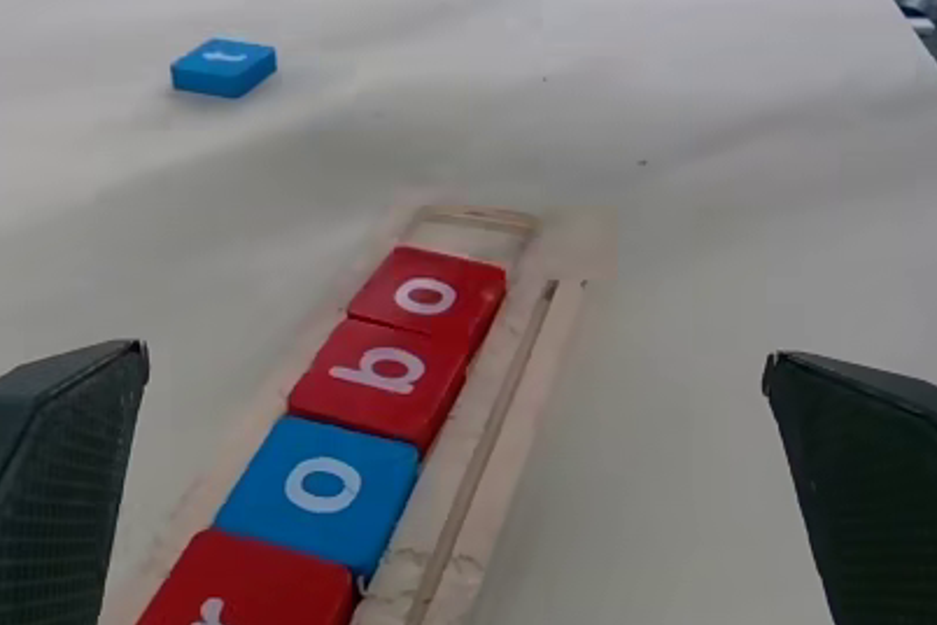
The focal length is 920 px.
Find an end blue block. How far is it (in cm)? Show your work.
Pixel: (224, 66)
Opposite edges: (176, 60), (268, 75)
Size in the image = sqrt((268 - 176)**2 + (75 - 60)**2) = 93 px
Real size ~ 3.7 cm
Depth = focal length * real size / size in the image = 920 * 3.7 / 93 = 36.6 cm
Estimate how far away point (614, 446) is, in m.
0.200
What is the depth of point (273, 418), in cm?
19.9
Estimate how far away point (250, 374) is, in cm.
22.6
